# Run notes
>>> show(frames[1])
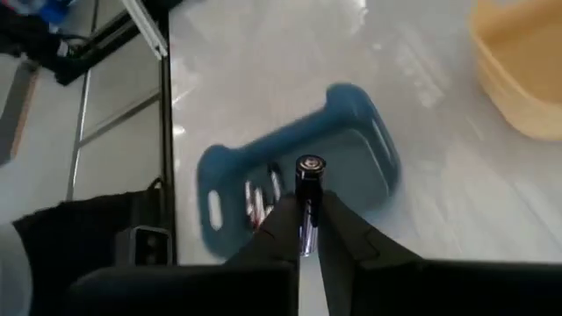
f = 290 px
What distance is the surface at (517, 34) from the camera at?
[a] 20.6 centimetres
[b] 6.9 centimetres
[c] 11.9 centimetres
[a]
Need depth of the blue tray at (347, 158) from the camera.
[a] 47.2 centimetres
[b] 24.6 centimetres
[b]
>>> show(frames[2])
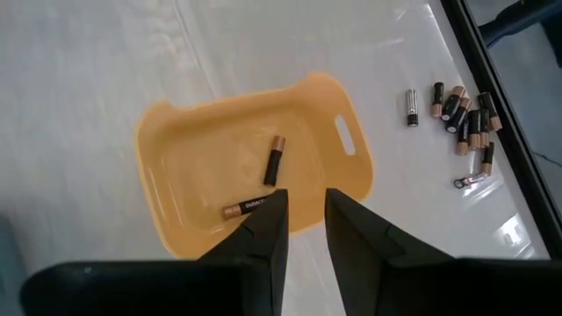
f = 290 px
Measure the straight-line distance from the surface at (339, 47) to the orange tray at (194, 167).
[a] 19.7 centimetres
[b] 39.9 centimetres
[a]
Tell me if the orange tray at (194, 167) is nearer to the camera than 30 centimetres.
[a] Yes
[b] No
[a]
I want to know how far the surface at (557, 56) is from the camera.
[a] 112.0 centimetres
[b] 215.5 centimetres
[b]
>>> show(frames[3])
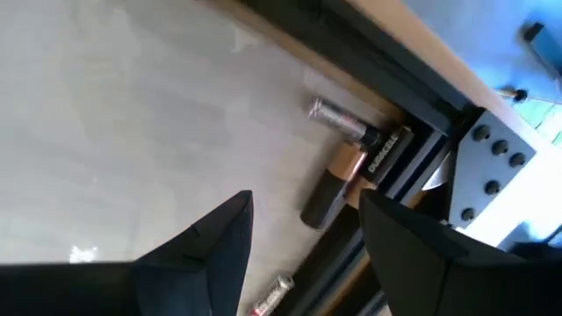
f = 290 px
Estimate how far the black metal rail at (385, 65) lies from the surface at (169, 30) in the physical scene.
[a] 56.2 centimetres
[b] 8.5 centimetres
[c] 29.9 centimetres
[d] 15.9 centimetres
[b]
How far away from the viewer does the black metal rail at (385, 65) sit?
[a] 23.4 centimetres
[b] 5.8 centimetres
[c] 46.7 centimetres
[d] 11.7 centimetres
[d]
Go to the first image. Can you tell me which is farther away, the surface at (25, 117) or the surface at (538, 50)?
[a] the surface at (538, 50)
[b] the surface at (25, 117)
[b]
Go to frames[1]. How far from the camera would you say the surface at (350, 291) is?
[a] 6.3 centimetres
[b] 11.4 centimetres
[a]
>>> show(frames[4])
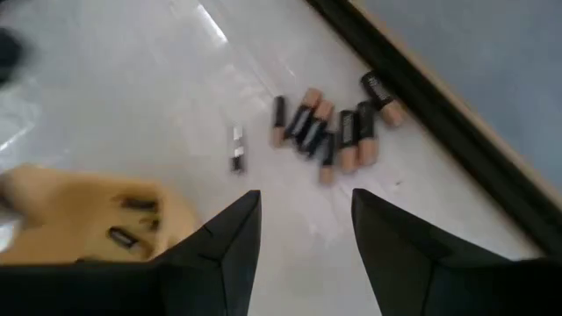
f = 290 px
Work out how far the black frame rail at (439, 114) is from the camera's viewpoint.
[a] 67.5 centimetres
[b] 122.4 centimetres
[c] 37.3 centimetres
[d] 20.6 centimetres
[d]
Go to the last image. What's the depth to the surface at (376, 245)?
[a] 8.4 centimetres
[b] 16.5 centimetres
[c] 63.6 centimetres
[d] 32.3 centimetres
[a]
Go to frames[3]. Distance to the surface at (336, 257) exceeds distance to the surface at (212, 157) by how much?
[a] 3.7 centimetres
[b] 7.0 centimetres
[a]
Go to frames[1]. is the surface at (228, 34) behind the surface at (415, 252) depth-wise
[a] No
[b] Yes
[b]
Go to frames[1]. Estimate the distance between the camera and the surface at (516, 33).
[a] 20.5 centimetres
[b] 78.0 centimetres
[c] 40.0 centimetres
[a]
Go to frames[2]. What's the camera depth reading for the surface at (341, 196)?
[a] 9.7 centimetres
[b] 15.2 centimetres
[a]
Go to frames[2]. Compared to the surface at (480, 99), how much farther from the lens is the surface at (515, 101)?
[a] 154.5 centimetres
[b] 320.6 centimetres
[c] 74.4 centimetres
[a]
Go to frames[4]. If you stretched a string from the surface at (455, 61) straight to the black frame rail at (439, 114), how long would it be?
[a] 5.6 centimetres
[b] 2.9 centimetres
[a]
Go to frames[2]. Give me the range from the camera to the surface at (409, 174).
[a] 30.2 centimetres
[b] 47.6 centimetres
[a]
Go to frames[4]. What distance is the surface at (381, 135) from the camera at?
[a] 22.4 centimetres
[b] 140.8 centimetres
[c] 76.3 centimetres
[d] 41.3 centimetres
[a]
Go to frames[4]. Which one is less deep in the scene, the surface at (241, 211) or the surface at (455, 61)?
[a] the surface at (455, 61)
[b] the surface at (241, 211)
[b]
